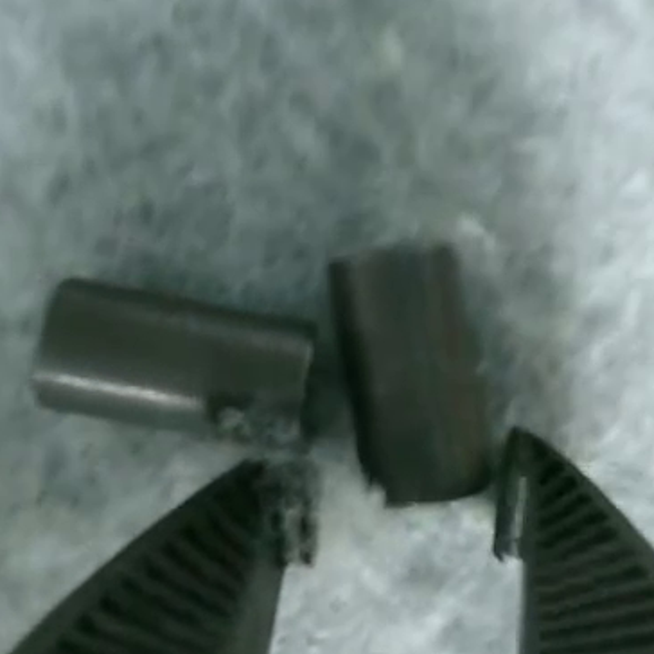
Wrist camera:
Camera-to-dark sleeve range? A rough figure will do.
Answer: Roughly 10 centimetres from the viewpoint.
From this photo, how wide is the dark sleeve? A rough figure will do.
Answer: Maybe 2 centimetres.
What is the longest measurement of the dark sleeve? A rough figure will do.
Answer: Roughly 3 centimetres at its longest.
